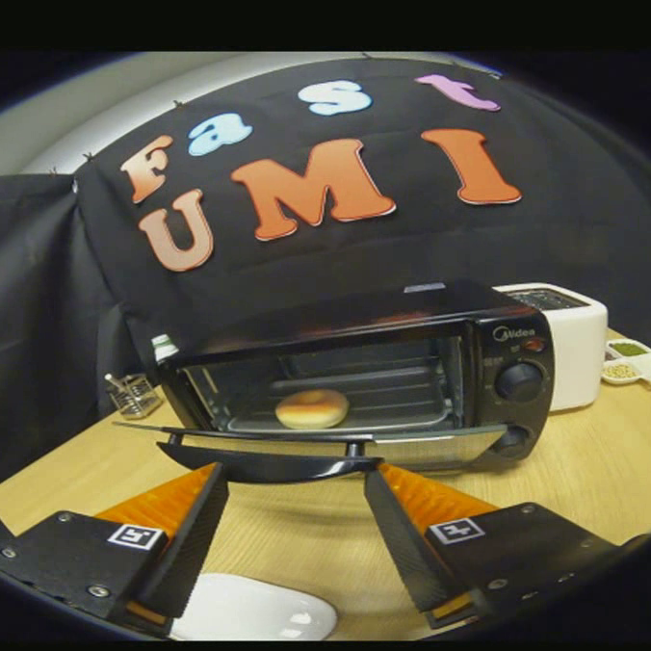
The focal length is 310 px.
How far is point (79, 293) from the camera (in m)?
1.01
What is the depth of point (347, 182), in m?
0.67
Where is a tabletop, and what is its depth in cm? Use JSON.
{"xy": [535, 481], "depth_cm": 20.0}
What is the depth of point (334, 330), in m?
0.25
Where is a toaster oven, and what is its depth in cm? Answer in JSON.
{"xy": [372, 376], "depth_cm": 40.5}
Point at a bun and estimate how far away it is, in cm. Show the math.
Location: (312, 408)
Endpoints: (274, 409), (348, 409)
Apparent size = 348 - 274 = 74 px
Actual size ~ 7.7 cm
Distance = focal length * actual size / apparent size = 310 * 7.7 / 74 = 32.3 cm
